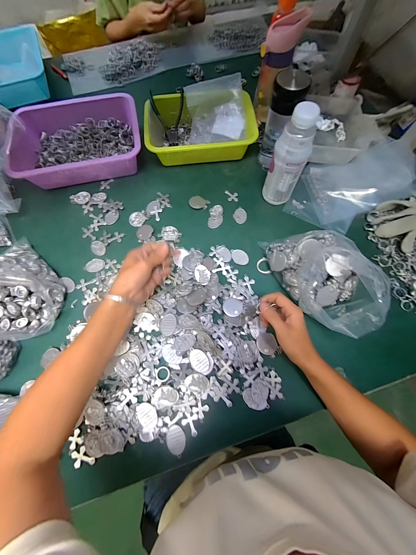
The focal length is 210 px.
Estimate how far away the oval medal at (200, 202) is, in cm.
51.1
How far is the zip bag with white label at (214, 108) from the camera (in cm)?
53.5
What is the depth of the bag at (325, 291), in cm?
38.9
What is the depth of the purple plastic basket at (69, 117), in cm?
53.3
